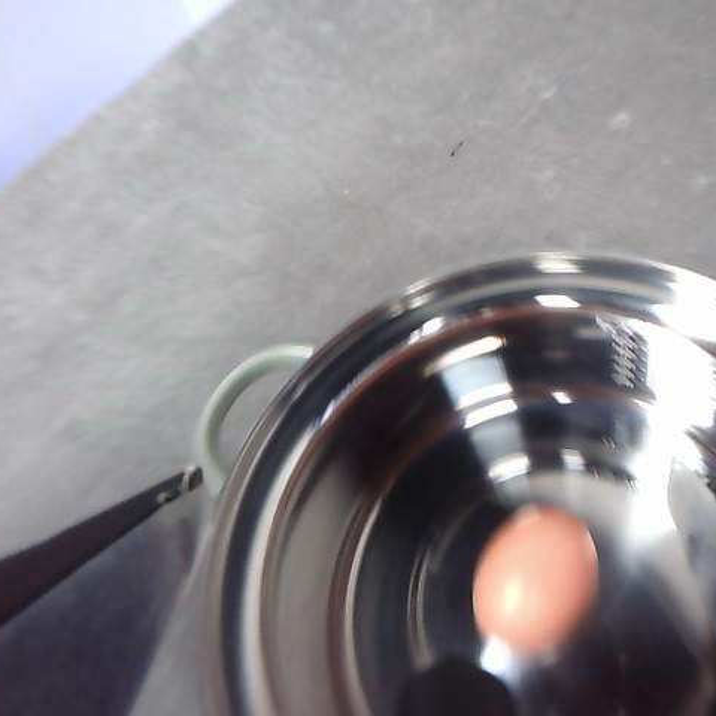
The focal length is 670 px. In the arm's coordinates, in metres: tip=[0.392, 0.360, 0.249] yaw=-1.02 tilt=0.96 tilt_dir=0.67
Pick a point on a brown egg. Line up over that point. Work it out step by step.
Brown egg: pixel (536, 579)
Where the gripper would land: (507, 636)
Error right in the picture: about 0.012 m
Error up in the picture: about 0.018 m
Picture right, in the arm's axes = (cos(yaw), sin(yaw)) = (cos(-1.02), sin(-1.02)) = (0.523, -0.852)
Picture up, in the arm's axes = (-sin(yaw), cos(yaw)) = (0.852, 0.523)
Move = error right * picture right + error up * picture up = 0.012 * (0.523, -0.852) + 0.018 * (0.852, 0.523) = (0.022, -0.001) m
Goal = tip + move = (0.392, 0.360) + (0.022, -0.001) = (0.414, 0.359) m
Length of the move = sqrt(0.022^2 + (-0.001)^2) = 0.022 m
Already lined up (within 0.02 m)? 0.022 >= 0.02, so no
